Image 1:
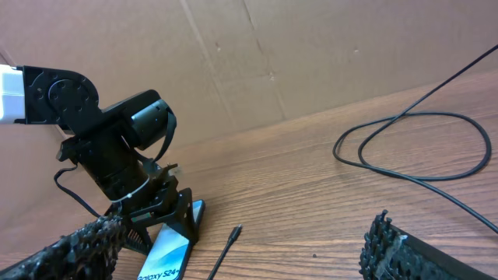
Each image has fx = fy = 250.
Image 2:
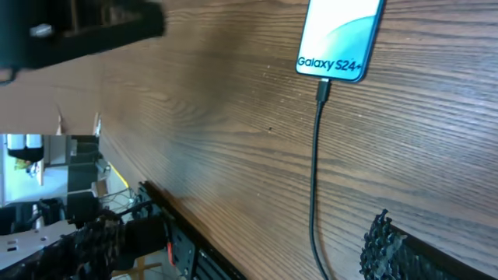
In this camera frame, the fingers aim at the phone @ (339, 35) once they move up.
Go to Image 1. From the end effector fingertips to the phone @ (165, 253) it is 0.33 m.
